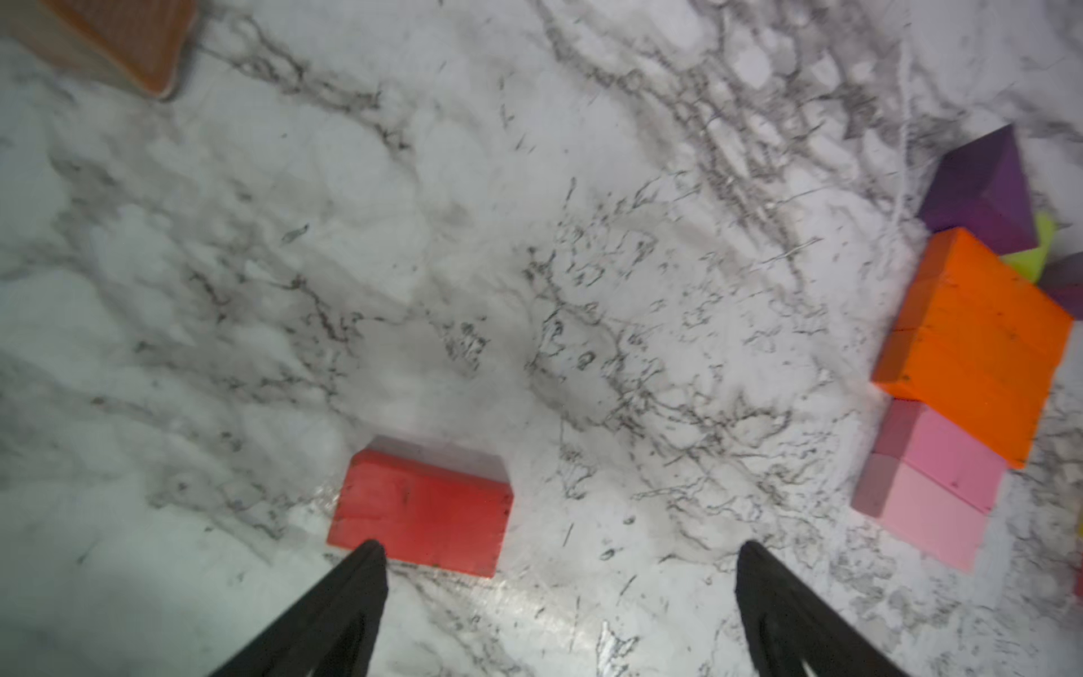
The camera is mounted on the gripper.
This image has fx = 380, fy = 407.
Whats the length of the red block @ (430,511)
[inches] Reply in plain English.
The physical length of the red block @ (430,511) comes to roughly 2 in.
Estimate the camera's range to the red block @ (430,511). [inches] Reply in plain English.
From the viewpoint of this photo, the red block @ (430,511) is 5 in away.
